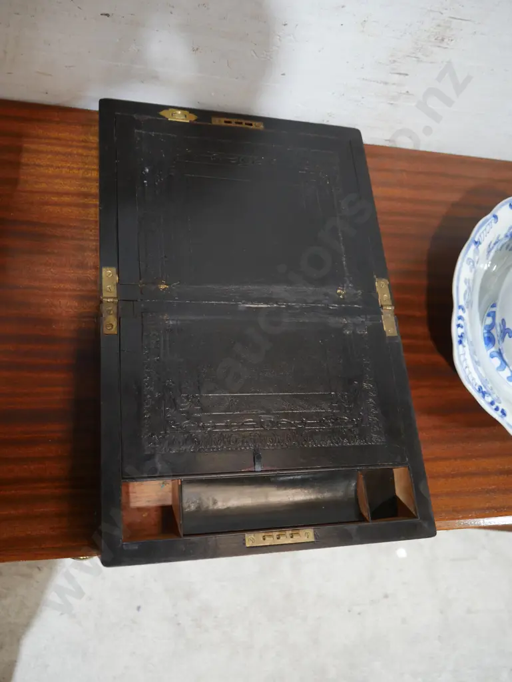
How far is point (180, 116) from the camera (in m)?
0.689
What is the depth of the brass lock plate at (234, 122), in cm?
70.9
